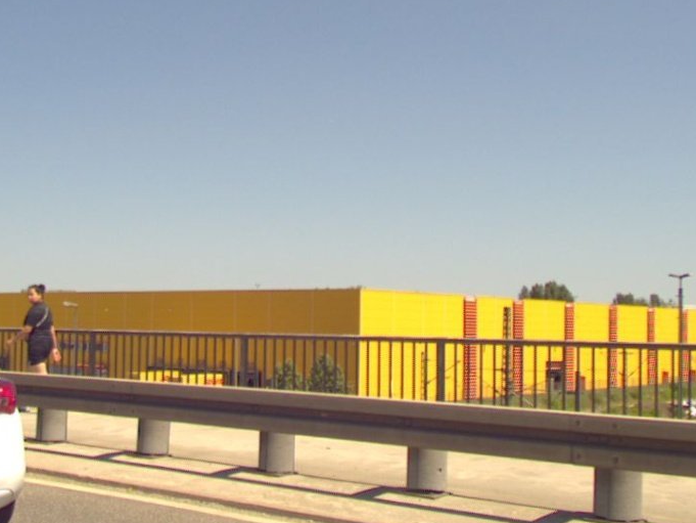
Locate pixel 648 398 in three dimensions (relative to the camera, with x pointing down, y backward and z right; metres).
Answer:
(1.14, -9.07, 2.52)

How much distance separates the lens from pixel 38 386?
16.1 feet

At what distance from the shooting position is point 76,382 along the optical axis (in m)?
5.18

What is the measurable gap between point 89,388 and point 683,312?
4857 centimetres

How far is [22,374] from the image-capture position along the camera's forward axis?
16.2 feet

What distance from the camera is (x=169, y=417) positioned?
7767mm

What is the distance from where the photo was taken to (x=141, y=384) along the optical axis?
813 cm

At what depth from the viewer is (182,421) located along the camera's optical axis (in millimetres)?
7905

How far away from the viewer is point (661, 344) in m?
8.99

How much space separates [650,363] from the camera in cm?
911

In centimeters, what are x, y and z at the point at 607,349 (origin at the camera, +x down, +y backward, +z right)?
(75, -926, 222)

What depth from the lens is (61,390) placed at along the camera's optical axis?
4.99 m

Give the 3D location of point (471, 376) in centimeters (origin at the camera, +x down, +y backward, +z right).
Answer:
(106, -993, 114)
